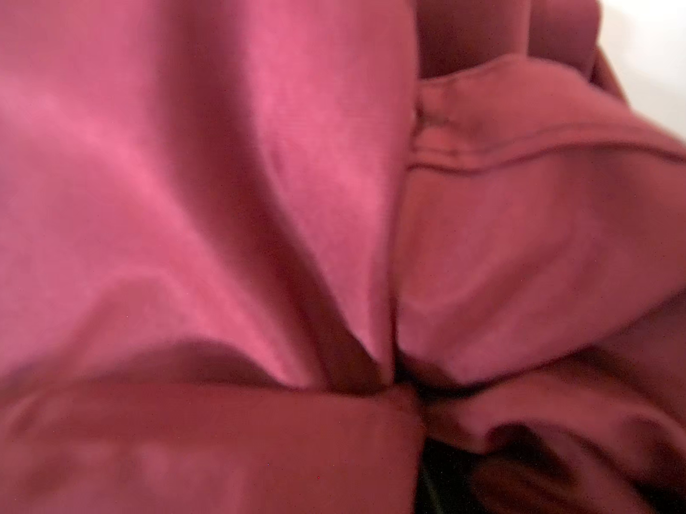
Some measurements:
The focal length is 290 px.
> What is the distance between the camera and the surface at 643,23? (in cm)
8.7 cm
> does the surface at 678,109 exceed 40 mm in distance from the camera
yes
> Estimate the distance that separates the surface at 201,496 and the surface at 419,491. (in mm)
47 mm
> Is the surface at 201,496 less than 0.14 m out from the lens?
yes
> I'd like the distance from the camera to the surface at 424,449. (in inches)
2.8 in
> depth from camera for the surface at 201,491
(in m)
0.064 m
